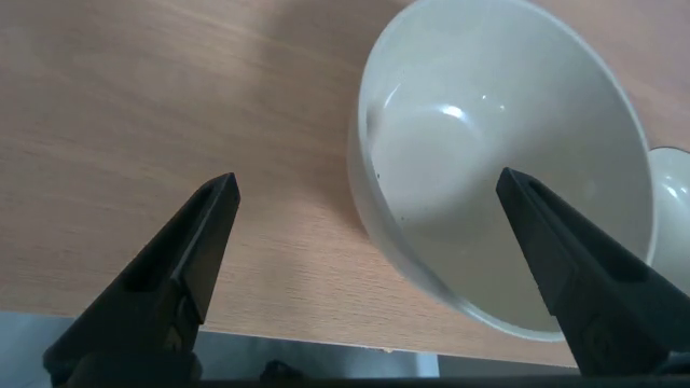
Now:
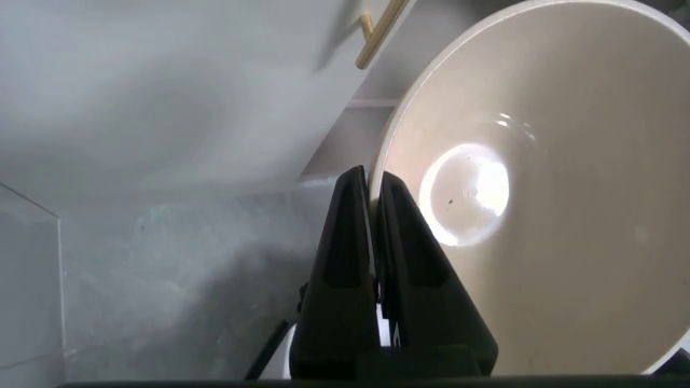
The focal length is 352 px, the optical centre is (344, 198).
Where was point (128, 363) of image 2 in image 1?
out of view
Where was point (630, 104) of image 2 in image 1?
out of view
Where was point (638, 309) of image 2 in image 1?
out of view
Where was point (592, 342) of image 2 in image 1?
out of view
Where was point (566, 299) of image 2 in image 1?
out of view
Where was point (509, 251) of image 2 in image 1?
out of view
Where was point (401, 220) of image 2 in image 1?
on the gripper
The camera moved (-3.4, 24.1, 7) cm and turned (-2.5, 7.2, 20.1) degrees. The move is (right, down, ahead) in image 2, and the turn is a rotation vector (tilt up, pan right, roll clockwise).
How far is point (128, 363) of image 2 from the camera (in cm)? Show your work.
Match in image 1: out of view, so can't triangulate
Estimated depth: about 63.0 cm
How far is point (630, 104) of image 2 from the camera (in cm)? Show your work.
Match in image 1: out of view, so can't triangulate
Estimated depth: about 14.2 cm
